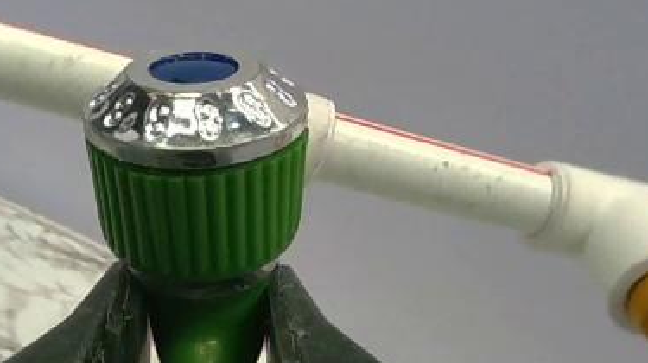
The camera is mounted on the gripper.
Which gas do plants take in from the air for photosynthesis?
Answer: Carbon dioxide.
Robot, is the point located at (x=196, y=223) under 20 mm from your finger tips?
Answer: Nope.
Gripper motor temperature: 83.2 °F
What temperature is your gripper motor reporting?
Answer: My gripper motor is reporting 83.2 °F.
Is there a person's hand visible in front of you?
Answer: No, there is no hand in view.
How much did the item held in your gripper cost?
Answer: Can't tell from the photo.
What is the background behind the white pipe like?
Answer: It is a plain grey surface, like a wall.
